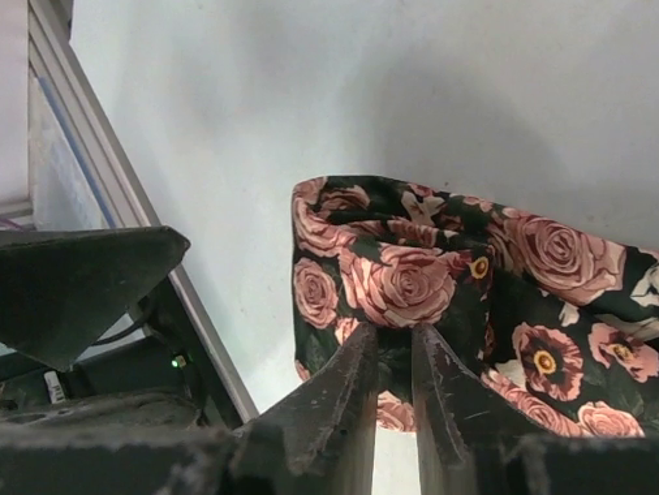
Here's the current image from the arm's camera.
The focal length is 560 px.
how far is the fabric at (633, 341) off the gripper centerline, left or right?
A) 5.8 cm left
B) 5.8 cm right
B)
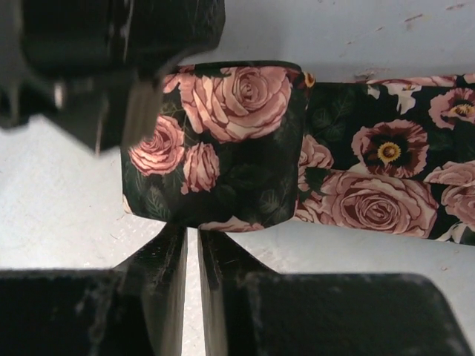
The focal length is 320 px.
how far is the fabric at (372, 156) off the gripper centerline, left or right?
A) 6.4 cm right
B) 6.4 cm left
A)
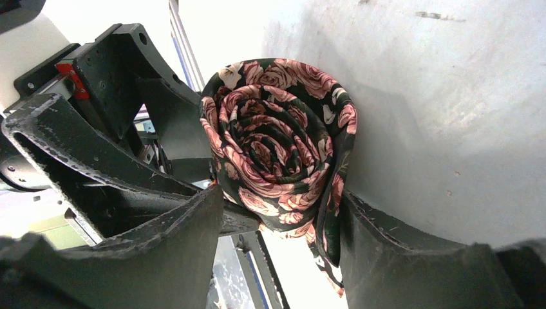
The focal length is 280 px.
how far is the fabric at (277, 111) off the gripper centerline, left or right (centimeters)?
0.2 cm right
